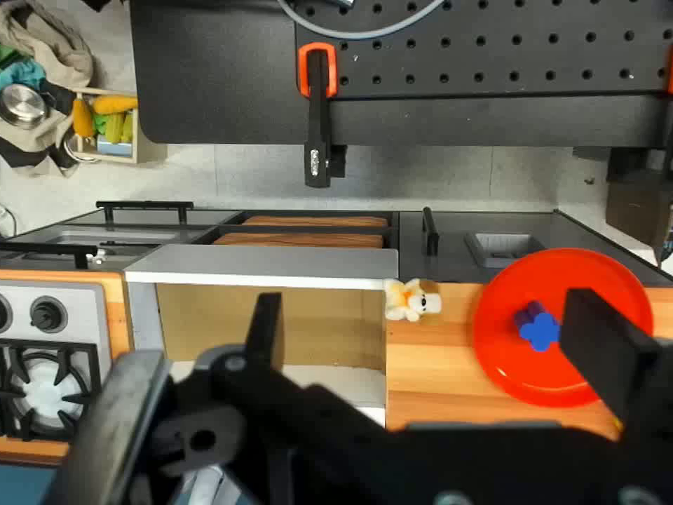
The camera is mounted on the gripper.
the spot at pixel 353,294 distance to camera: 713 mm
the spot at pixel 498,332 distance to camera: 567 mm
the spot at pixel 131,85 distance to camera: 1181 mm
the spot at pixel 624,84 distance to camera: 384 mm
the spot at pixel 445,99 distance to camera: 412 mm
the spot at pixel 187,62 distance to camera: 438 mm
